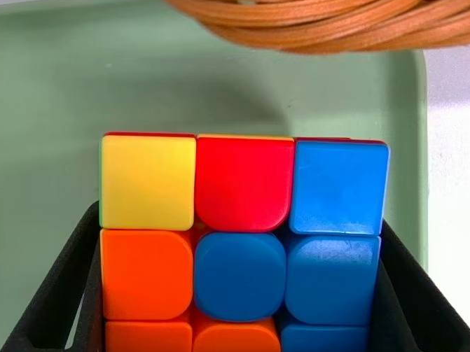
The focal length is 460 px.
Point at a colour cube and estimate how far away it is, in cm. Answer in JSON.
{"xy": [242, 267], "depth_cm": 9.7}
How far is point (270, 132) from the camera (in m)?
0.153
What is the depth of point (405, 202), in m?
0.155
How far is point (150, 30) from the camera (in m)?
0.147
